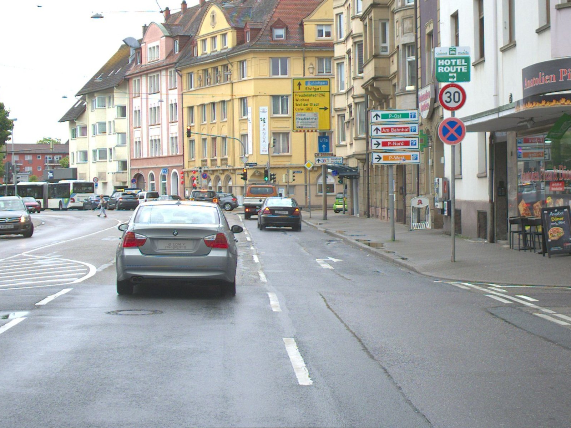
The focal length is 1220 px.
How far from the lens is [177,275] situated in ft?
54.6

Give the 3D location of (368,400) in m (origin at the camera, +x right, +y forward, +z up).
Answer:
(0.61, 8.98, -1.36)

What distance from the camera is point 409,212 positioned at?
54194 mm

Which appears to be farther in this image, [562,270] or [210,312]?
[562,270]

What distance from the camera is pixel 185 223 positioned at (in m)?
16.7

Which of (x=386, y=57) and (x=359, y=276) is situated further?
(x=386, y=57)

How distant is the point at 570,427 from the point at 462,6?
3258 centimetres

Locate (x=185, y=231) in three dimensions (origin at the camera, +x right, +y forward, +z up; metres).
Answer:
(-1.36, 16.64, -0.24)

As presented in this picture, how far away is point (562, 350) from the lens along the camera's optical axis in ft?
38.9

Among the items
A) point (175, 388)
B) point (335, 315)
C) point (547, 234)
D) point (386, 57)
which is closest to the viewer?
point (175, 388)

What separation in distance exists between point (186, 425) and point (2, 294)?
10709 millimetres

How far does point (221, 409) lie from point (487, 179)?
93.2ft

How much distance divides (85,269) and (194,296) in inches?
274

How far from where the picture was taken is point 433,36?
45.8 meters

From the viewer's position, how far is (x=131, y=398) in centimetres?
884

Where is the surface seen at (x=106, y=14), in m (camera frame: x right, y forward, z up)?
(-6.73, 45.81, 7.45)

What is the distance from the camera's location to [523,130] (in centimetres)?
3101

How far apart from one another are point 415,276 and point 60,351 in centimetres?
1239

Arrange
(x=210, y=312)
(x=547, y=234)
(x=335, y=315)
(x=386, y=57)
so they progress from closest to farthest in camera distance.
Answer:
(x=335, y=315) → (x=210, y=312) → (x=547, y=234) → (x=386, y=57)

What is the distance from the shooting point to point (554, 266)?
23.6m

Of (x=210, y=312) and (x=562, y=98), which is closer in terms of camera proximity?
(x=210, y=312)

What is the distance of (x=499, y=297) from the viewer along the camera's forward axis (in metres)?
18.1

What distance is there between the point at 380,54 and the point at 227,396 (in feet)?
162
